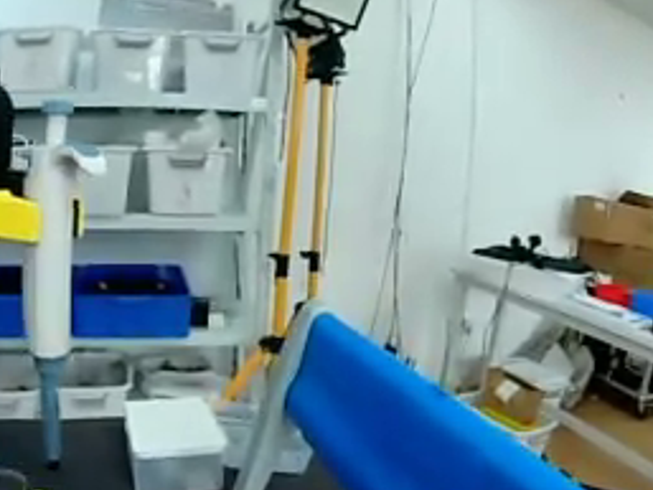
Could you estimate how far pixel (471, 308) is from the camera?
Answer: 2.912 m.
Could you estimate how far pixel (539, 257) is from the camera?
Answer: 2.231 m.
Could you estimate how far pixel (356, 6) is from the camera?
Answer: 1.713 m.
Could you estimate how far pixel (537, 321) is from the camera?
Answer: 3.176 m.
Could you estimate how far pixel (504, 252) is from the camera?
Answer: 2.349 m.
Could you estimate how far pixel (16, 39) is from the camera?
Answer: 1.471 m.
